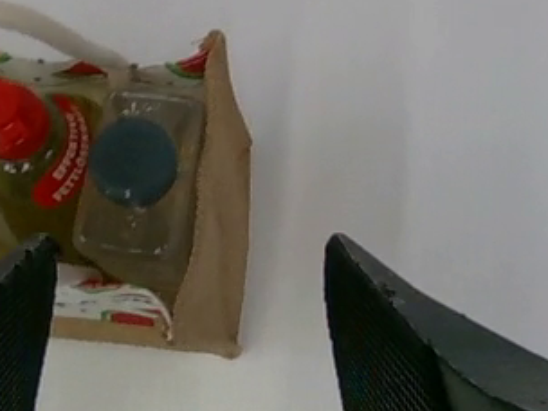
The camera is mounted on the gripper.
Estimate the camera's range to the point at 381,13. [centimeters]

49 cm.

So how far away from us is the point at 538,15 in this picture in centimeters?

49 cm.

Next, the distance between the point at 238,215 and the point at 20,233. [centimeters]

13 cm.

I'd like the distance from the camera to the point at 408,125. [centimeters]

47 cm.

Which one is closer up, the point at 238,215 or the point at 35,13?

The point at 35,13.

